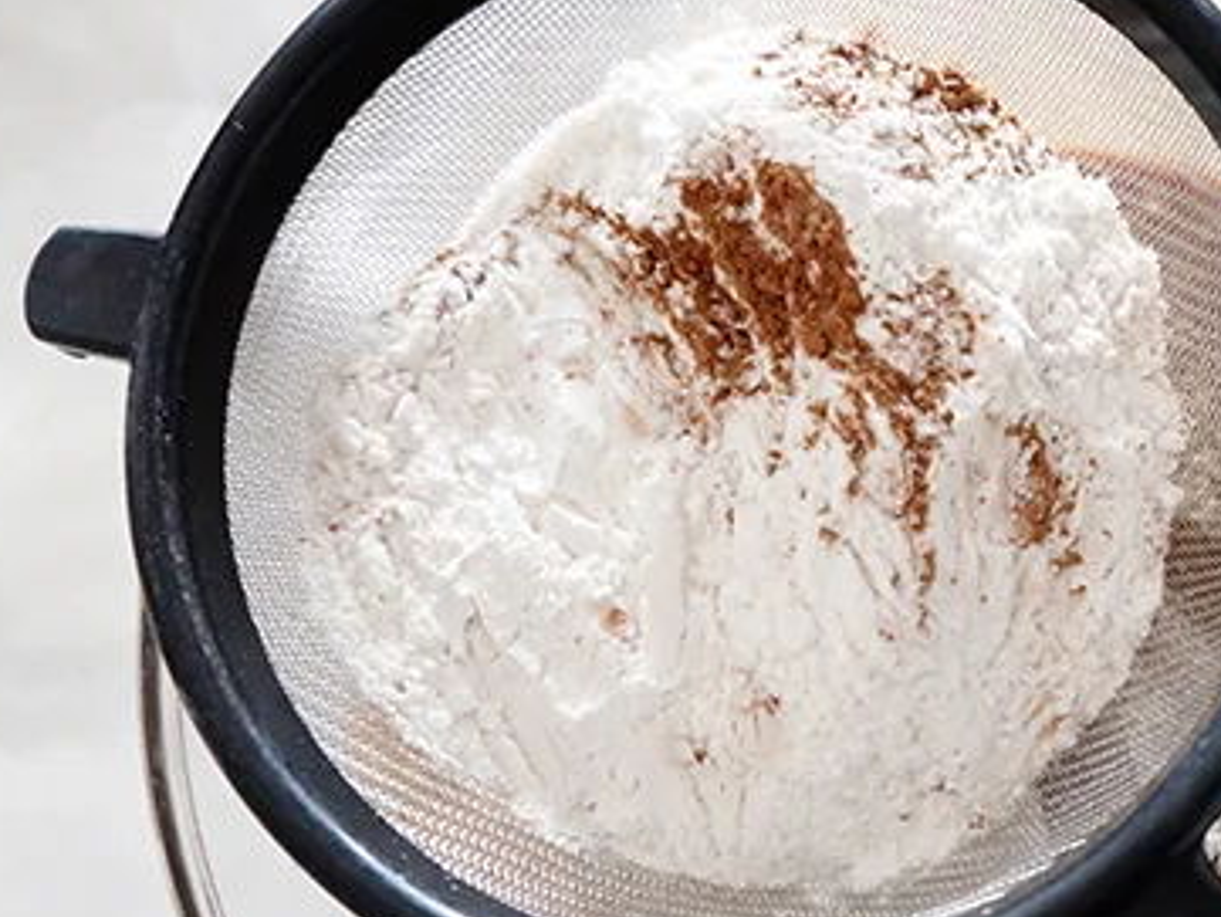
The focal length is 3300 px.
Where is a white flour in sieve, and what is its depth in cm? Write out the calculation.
Position in the image: (762, 468)
Edge pixels: (397, 725), (1121, 218)
Size in pixels = √((1121 − 397)² + (725 − 218)²) = 884 px
Actual size ≈ 12.5 cm
Distance from the camera = focal length × actual size / size in pixels = 3300 × 12.5 / 884 = 46.7 cm
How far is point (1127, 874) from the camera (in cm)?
43.9
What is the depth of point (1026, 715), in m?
0.48
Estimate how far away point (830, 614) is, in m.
0.46
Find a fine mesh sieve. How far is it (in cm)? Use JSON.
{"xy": [559, 69], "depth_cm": 50.2}
